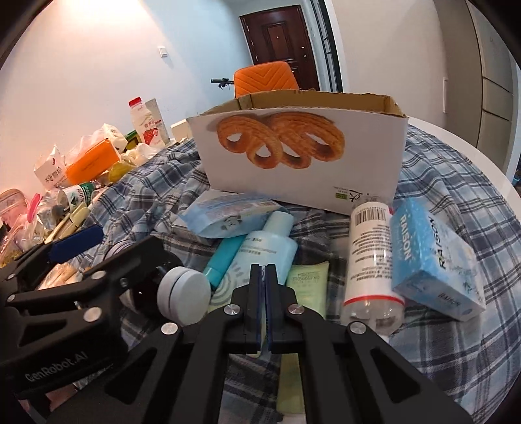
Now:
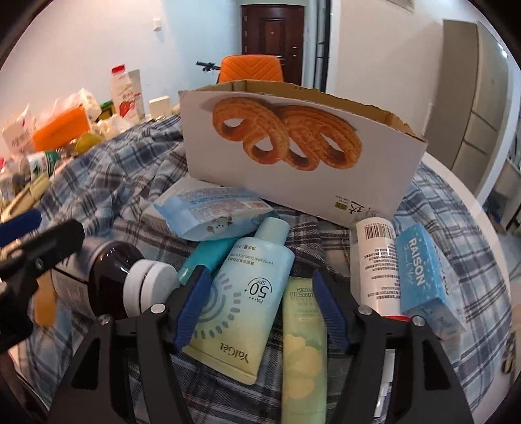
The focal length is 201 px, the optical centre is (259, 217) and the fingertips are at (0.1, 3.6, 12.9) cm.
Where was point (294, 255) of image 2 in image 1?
[297, 244]
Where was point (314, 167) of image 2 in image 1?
[308, 164]
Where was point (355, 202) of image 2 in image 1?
[353, 190]
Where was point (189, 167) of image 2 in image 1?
[210, 181]
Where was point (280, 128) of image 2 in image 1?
[272, 134]
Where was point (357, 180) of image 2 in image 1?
[349, 169]
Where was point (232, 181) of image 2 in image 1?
[245, 188]
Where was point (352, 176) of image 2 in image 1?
[343, 166]
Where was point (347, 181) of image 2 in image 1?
[340, 172]
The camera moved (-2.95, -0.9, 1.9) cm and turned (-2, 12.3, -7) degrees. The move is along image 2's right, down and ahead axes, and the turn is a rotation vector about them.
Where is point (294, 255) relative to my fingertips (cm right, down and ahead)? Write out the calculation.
Same point in image 1: (297, 244)
Lens distortion: small
Corrected for the turn = (297, 244) rotated by (2, -12.3, 7) degrees = (250, 238)
Disparity in x = 250 - 294 = -44 px
Pixels from centre = 250 - 259 = -9 px
Depth = (focal length * move right - pixels from centre * move ahead) / disparity = (201 * (-2.95) - (-9) * 1.9) / (-44) = (-592.95 - (-17.1)) / (-44) = -575.85 / (-44) = 13.1 cm
Right of the camera = (x - centre x) * depth / focal length = (294 - 259) * 13.1 / 201 = 2.3 cm
Down from the camera = (y - centre y) * depth / focal length = (255 - 217) * 13.1 / 201 = 2.5 cm
Offset = (right, down, depth) - fingertips = (2.3, 2.5, 13.1) - (0.1, 3.6, 12.9) = (2.2, -1.1, 0.2) cm
Between the fingers? maybe
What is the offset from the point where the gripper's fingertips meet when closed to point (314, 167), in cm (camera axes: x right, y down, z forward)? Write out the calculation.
Same point in image 1: (308, 164)
Lens distortion: small
Corrected for the turn = (308, 164) rotated by (2, -12.3, 7) degrees = (271, 162)
Disparity in x = 271 - 314 = -43 px
Pixels from centre = 271 - 259 = 12 px
Depth = (focal length * move right - pixels from centre * move ahead) / disparity = (201 * (-2.95) - 12 * 1.9) / (-43) = (-592.95 - 22.8) / (-43) = -615.75 / (-43) = 14.3 cm
Right of the camera ~ 4.1 cm
Down from the camera ~ -3.8 cm
Offset = (right, down, depth) - fingertips = (4.1, -3.8, 14.3) - (0.1, 3.6, 12.9) = (4.0, -7.4, 1.4) cm
Between the fingers? no
